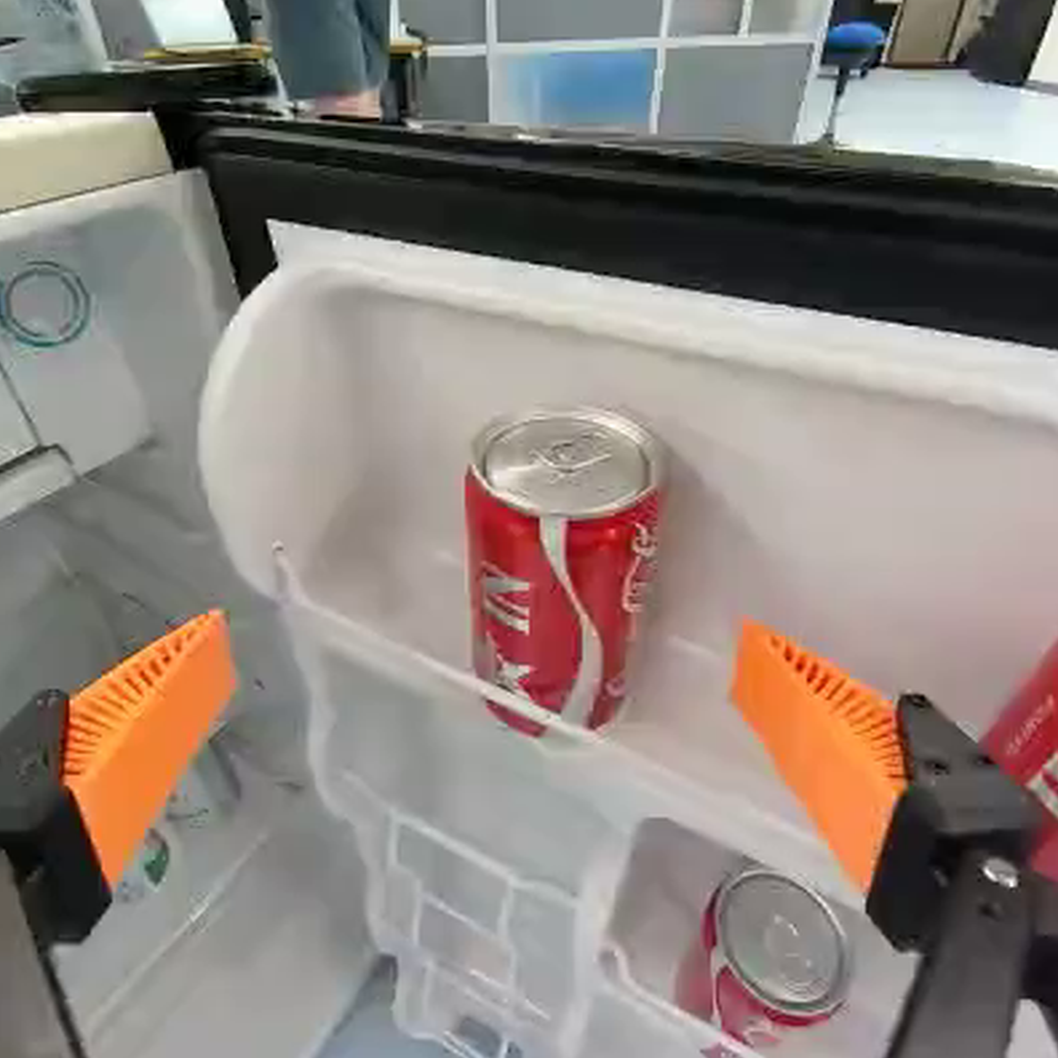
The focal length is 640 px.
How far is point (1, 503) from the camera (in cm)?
31.4
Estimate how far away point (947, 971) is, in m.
0.089
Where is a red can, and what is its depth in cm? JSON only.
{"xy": [562, 484], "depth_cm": 17.5}
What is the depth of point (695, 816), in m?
0.209
